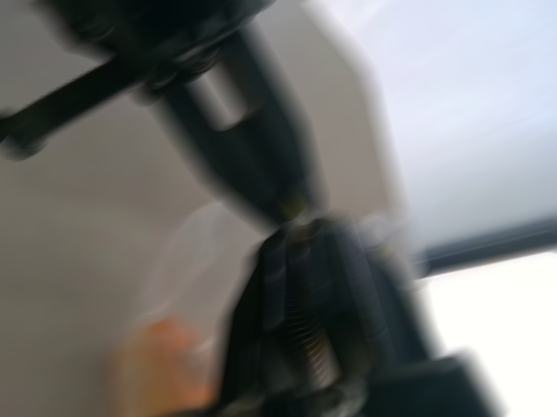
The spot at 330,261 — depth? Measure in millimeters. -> Approx. 69 mm
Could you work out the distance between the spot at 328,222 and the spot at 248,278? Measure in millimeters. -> Approx. 24 mm
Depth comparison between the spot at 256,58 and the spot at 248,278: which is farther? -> The spot at 256,58
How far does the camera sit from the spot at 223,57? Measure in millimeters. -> Approx. 111 mm
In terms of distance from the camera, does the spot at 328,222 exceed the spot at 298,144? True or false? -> False
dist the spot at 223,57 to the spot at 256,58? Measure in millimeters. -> Approx. 11 mm
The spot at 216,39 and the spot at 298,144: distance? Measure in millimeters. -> Approx. 42 mm
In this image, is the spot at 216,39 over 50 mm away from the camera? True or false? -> True
